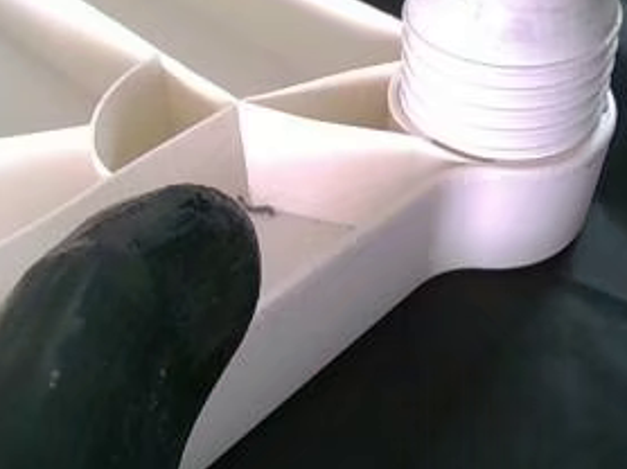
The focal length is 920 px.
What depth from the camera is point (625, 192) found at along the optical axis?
0.827ft

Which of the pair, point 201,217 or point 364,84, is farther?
point 364,84

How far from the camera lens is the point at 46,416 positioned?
63 millimetres

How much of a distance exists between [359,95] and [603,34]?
0.062 metres

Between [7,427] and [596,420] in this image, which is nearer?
[7,427]

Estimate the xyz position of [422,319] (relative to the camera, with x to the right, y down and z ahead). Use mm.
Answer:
(27, 21, 225)

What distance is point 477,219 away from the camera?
0.222 metres

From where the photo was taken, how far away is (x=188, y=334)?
0.277 feet

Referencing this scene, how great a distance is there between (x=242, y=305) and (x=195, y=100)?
0.137m

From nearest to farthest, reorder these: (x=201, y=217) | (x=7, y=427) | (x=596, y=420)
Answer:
(x=7, y=427) → (x=201, y=217) → (x=596, y=420)

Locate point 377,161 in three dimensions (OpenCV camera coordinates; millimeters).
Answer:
(15, -17, 213)

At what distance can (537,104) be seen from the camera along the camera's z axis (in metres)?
0.199

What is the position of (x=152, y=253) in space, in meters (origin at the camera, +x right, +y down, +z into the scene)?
(-0.014, 0.002, 0.084)

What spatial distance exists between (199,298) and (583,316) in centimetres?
15.6

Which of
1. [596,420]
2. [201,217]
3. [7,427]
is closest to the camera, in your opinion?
[7,427]

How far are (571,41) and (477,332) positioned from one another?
7.3cm

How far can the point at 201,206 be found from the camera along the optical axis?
0.315 ft

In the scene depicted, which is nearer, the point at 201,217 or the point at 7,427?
the point at 7,427

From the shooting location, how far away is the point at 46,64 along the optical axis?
278mm

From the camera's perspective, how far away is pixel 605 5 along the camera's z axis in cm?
19.4

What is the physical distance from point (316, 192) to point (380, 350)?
41 millimetres

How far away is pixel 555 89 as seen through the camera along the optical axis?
0.647 ft

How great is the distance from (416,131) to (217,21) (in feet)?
0.328
